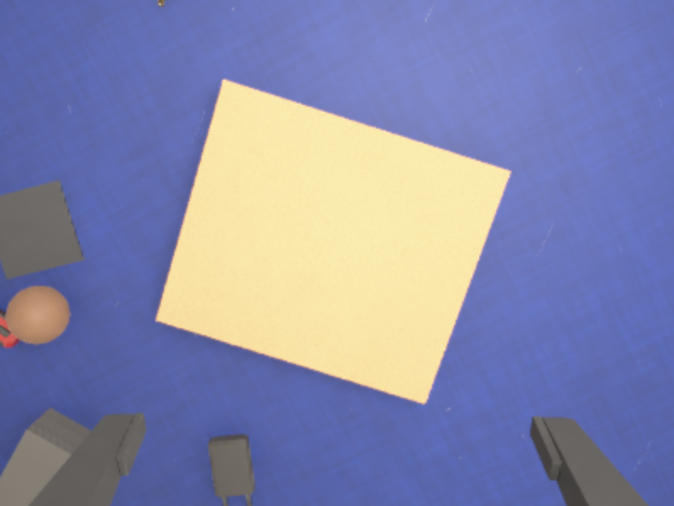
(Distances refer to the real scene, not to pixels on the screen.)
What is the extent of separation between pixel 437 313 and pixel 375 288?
0.049 metres

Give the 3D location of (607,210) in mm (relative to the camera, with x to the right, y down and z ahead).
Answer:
(198, -31, 442)

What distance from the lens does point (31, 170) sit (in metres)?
0.432

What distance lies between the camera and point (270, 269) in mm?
420

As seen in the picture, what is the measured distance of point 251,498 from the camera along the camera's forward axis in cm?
47.8

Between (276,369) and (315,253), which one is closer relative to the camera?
(315,253)

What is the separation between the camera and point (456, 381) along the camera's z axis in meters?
0.463

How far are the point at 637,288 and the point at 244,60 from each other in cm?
33.6

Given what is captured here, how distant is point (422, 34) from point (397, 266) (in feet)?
0.541

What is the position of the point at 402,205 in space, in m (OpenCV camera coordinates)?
(0.045, -0.033, 0.414)

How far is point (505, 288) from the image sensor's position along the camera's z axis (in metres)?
0.451

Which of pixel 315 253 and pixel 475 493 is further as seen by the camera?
pixel 475 493

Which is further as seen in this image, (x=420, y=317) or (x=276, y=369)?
(x=276, y=369)

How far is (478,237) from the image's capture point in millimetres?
418

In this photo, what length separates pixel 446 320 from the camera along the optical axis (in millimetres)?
428

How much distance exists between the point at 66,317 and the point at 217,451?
153 mm

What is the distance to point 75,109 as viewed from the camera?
42.5 cm
